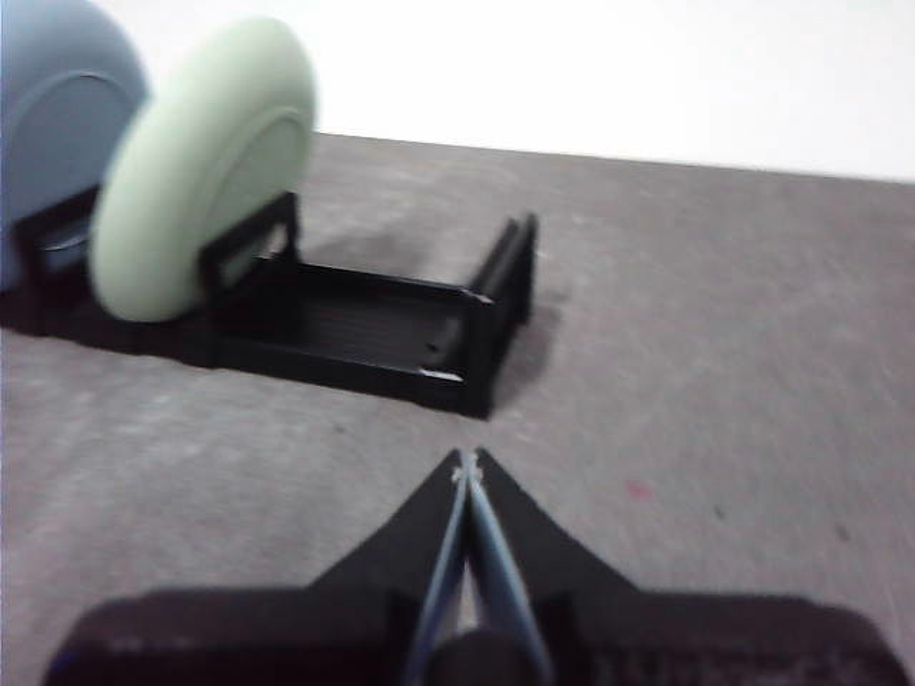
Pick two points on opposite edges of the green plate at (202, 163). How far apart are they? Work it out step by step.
Real span ≈ 17.7 cm
Opposite edges: (93, 290), (304, 51)
Apparent span = √((304 − 93)² + (290 − 51)²) = 319 px
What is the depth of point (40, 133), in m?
0.388
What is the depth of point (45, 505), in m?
0.304
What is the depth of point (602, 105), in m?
0.730
